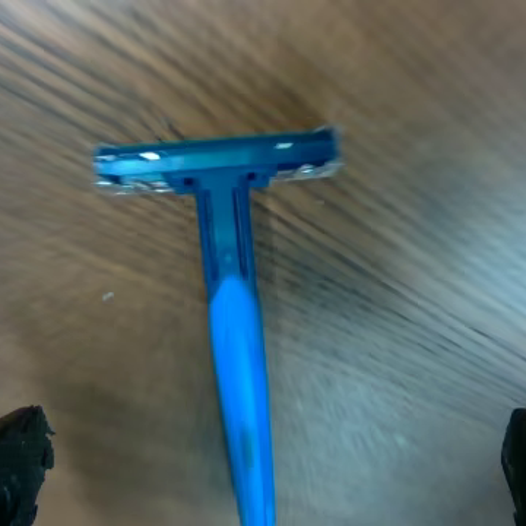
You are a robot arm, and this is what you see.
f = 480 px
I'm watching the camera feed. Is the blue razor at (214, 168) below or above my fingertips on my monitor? Above
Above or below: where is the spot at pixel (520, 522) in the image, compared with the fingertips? Below
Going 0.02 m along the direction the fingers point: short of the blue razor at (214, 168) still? No
